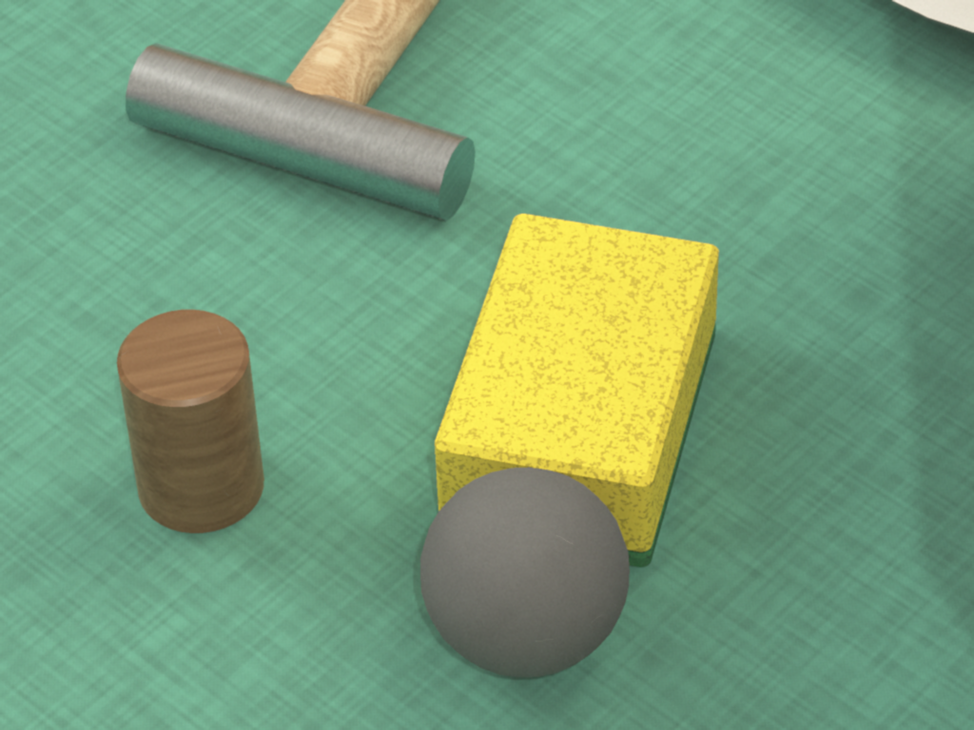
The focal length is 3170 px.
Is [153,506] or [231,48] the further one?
[231,48]

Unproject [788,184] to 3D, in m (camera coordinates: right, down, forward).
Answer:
(0.095, -0.057, 0.995)

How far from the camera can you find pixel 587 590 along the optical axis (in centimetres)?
83.4

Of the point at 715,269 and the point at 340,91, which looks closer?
the point at 715,269

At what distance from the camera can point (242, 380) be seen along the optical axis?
2.859 feet

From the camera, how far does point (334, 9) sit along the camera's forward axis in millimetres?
1056

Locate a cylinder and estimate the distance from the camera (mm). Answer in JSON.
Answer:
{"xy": [191, 420], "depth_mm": 868}

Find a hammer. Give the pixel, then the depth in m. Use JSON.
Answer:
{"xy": [315, 111], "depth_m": 0.984}

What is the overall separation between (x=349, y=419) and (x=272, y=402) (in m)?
0.024

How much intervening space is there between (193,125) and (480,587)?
9.14 inches

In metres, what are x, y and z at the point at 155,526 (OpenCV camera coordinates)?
(-0.095, 0.046, 0.908)

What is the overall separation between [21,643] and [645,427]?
0.183 meters

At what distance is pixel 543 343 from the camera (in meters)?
0.900

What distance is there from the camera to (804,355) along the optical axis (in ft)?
3.104

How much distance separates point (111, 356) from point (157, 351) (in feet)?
0.261

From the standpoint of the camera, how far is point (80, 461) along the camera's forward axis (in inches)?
36.41

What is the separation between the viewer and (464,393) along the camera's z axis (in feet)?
2.912

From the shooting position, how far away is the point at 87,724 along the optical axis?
0.861m
